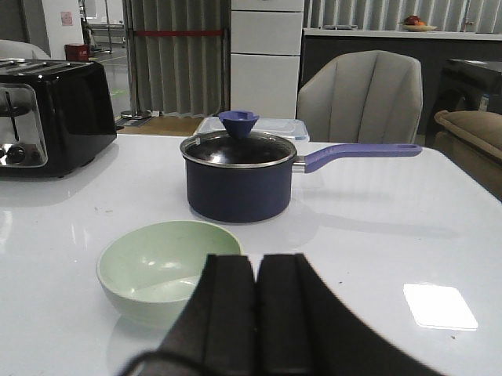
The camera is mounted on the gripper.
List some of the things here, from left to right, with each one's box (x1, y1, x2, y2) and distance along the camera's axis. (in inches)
1. black toaster: [0, 59, 116, 177], 24.8 in
2. beige chair: [0, 39, 51, 60], 64.9 in
3. light green bowl: [96, 221, 242, 328], 17.2 in
4. dark blue saucepan: [180, 131, 422, 222], 20.2 in
5. beige chair: [297, 50, 423, 143], 60.8 in
6. white square paper: [403, 284, 478, 331], 15.7 in
7. brown cushion: [435, 110, 502, 161], 56.2 in

